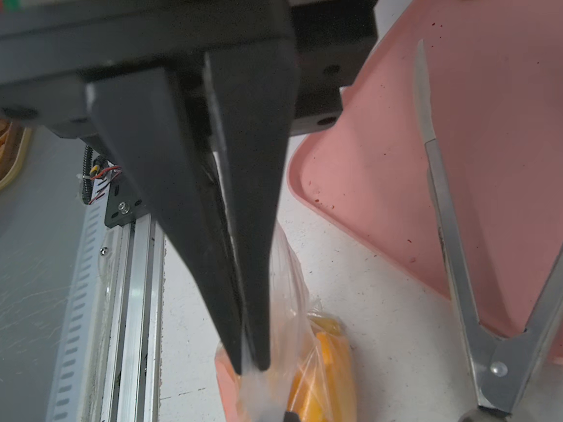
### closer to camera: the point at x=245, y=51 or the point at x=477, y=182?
point at x=245, y=51

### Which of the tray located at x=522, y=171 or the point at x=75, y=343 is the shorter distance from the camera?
tray located at x=522, y=171

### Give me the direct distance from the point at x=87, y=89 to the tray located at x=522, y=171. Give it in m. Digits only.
0.23

